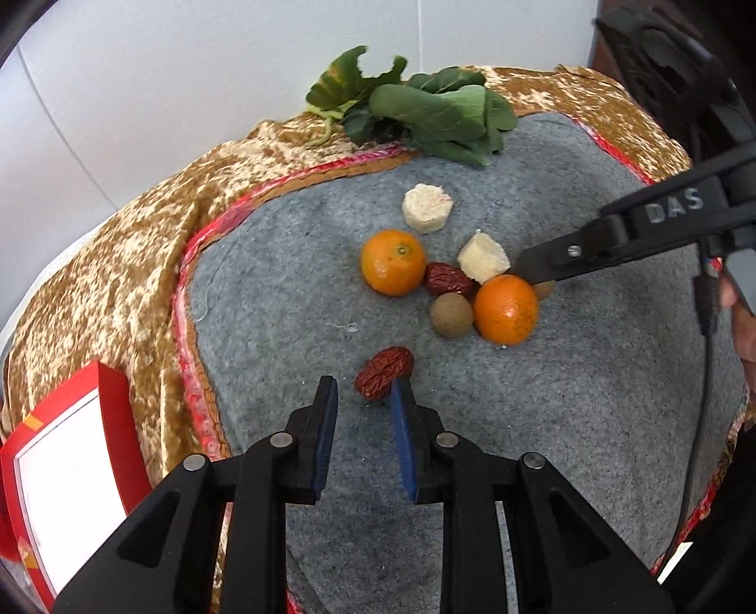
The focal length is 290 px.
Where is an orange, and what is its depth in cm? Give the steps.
Position in the image: (392, 259)
Endpoints: (393, 229), (393, 295)
Apparent span = 295 - 229 = 66 px
Physical span ≈ 3.4 cm
Depth = focal length * physical span / apparent span = 290 * 3.4 / 66 = 14.9 cm
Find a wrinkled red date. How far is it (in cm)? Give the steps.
Position in the image: (392, 363)
Endpoints: (361, 393), (409, 350)
Apparent span = sqrt((409 - 361)^2 + (393 - 350)^2) = 64 px
Physical span ≈ 3.0 cm
Depth = focal length * physical span / apparent span = 290 * 3.0 / 64 = 13.6 cm
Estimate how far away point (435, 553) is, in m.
0.093
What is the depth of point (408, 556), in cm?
9.3
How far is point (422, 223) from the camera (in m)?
0.158
